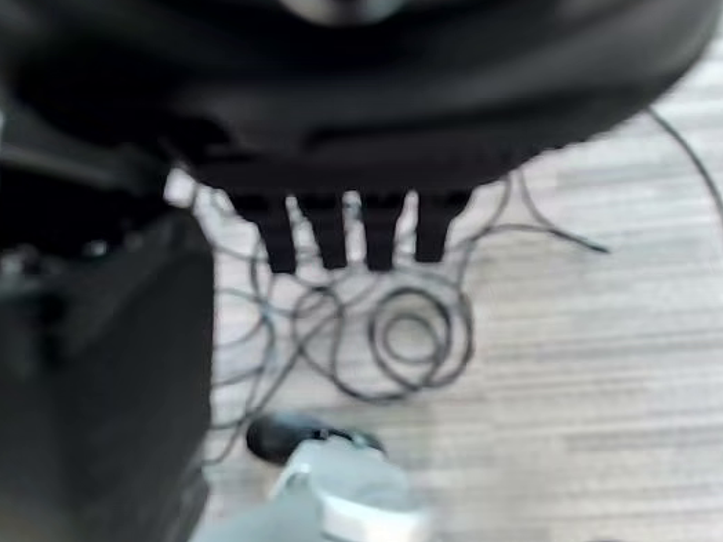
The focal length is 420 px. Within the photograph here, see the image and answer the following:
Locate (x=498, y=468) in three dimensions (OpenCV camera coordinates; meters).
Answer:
(0.169, 0.242, 0.500)

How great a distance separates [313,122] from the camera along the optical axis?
0.181 feet

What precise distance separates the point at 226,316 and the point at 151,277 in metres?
0.57

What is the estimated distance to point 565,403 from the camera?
0.51m

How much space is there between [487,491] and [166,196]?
0.54 meters

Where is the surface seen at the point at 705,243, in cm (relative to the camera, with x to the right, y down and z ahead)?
(46.0, -3.7, 52.8)

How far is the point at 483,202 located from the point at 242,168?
0.58m

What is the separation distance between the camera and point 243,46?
4.8cm

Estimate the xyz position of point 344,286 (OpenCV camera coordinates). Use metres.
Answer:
(-0.024, 0.022, 0.600)

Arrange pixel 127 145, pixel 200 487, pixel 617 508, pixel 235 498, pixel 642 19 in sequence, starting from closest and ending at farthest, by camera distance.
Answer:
1. pixel 642 19
2. pixel 127 145
3. pixel 200 487
4. pixel 617 508
5. pixel 235 498

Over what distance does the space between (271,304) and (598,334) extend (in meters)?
0.45

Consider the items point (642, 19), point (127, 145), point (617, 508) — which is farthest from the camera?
point (617, 508)

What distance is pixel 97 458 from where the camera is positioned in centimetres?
7.3

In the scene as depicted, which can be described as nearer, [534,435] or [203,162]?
[203,162]

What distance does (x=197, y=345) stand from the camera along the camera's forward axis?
0.297 feet

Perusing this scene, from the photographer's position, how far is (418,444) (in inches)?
20.68

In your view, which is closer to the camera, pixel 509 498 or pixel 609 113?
pixel 609 113

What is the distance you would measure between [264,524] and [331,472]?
10.6 centimetres

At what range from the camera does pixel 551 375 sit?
518 mm

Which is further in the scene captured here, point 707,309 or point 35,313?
point 707,309

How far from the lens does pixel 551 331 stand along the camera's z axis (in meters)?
0.53

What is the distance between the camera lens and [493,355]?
53.8 cm

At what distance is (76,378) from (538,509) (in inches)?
21.82
